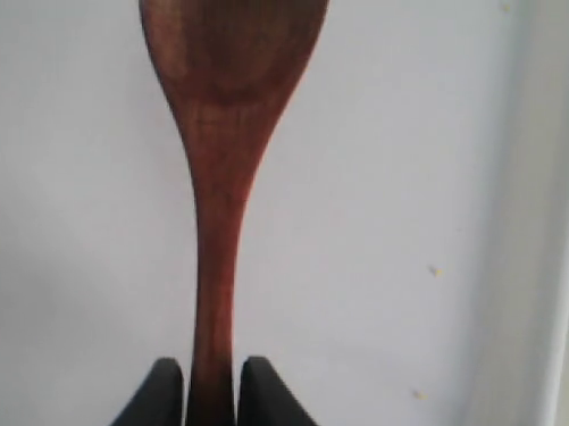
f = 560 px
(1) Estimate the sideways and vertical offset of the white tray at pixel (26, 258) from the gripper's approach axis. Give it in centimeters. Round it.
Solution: left by 5 cm, up by 2 cm
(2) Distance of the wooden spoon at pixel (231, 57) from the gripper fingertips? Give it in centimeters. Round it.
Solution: 7 cm
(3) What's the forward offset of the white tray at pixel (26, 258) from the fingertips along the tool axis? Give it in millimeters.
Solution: 28 mm
